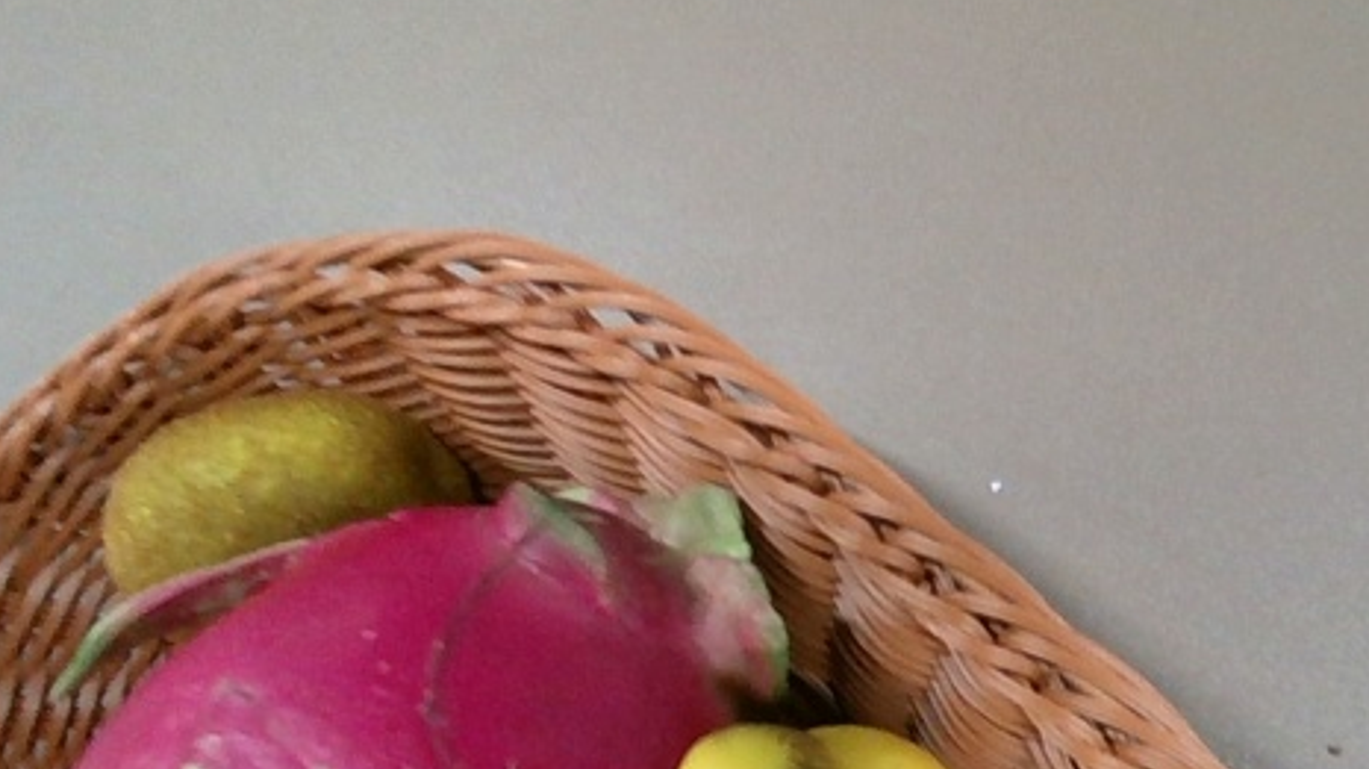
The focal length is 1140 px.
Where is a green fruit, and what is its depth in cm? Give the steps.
Location: (257, 472)
Opposite edges: (103, 516), (427, 430)
Span in pixels = √((427 − 103)² + (516 − 430)²) = 335 px
Physical span ≈ 6.1 cm
Distance = focal length × physical span ÷ span in pixels = 1140 × 6.1 ÷ 335 = 20.8 cm
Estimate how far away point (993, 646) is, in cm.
17.7
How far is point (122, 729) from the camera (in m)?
0.157
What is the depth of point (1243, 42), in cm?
25.0
